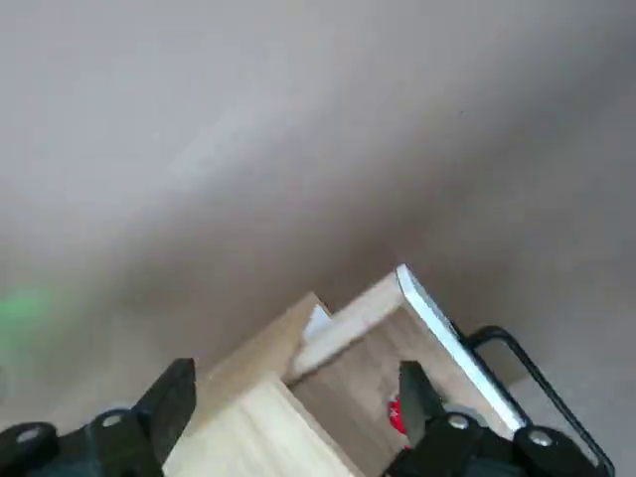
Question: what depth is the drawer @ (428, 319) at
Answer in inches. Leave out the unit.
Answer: 11.1

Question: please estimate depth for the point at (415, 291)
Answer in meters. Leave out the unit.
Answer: 0.292

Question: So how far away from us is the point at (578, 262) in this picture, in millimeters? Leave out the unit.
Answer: 428

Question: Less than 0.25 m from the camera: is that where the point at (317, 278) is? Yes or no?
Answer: no

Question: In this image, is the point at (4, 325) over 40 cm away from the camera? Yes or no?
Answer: yes

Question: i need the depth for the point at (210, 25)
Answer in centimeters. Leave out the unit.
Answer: 43.8

